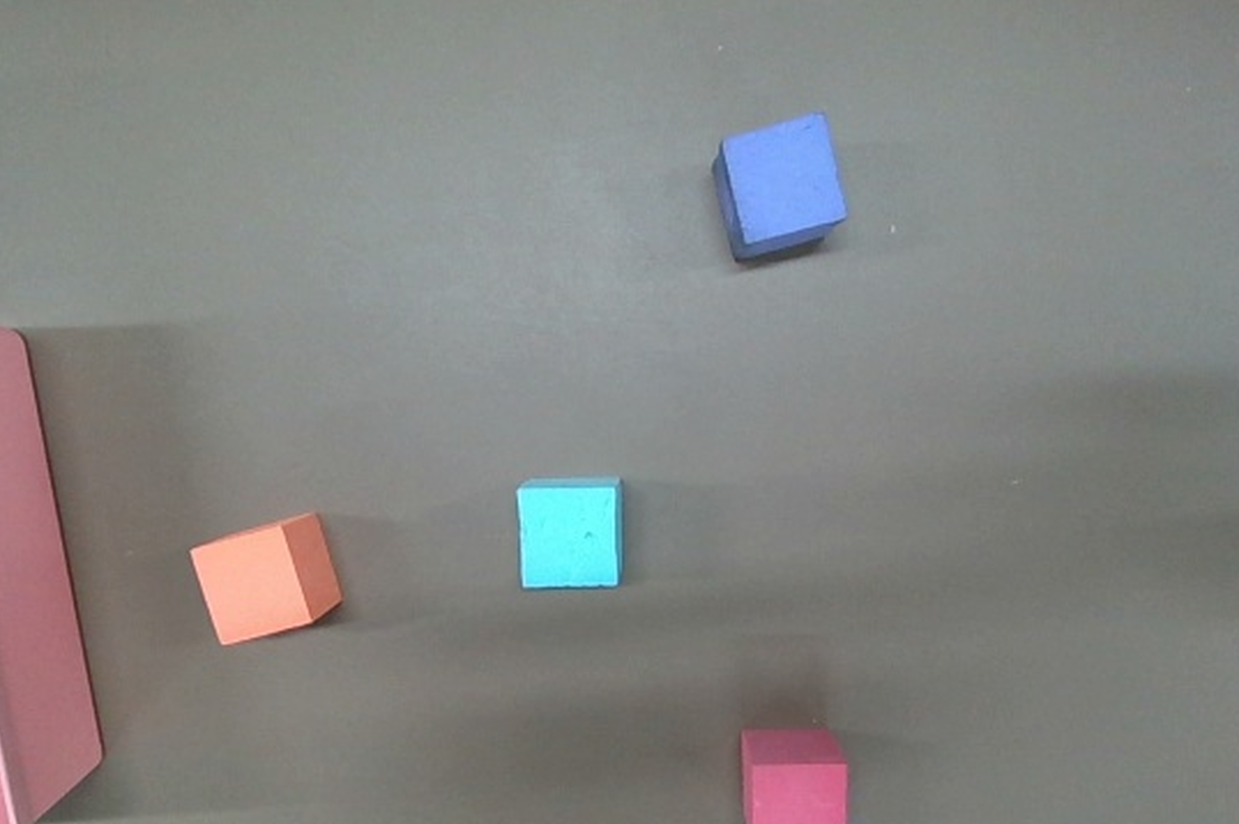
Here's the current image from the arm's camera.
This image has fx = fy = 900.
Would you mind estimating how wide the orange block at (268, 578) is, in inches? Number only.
3.0
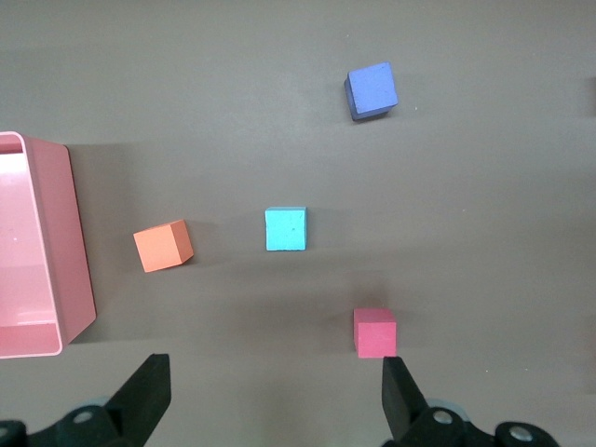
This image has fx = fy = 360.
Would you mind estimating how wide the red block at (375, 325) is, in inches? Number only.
2.5
